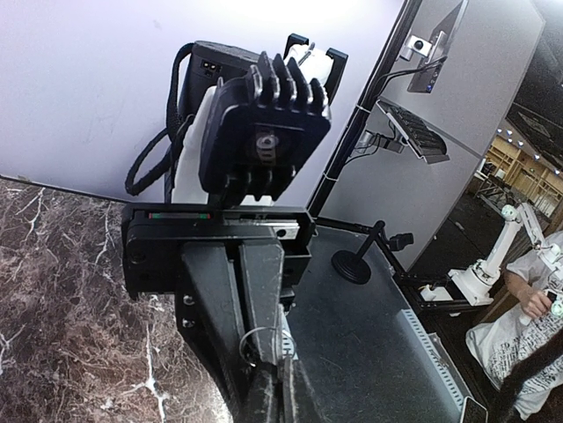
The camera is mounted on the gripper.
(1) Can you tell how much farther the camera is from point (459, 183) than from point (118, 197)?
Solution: 52.2 cm
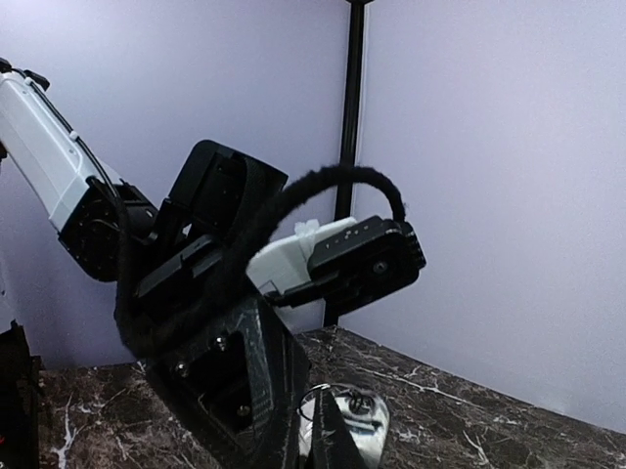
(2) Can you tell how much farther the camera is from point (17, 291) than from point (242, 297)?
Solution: 28.8 cm
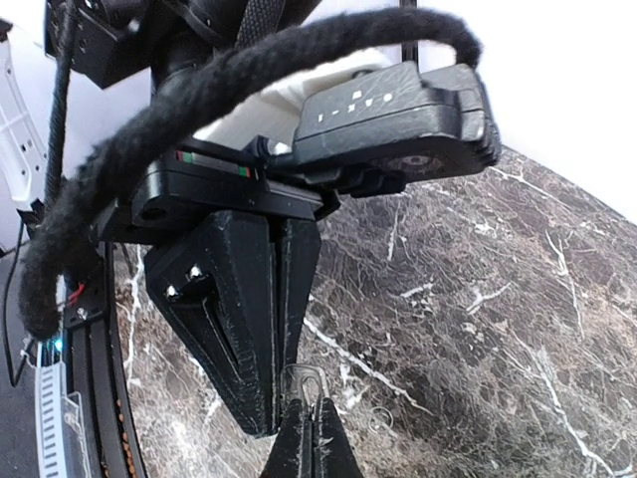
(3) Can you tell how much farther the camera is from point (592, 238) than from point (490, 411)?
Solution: 12.5 cm
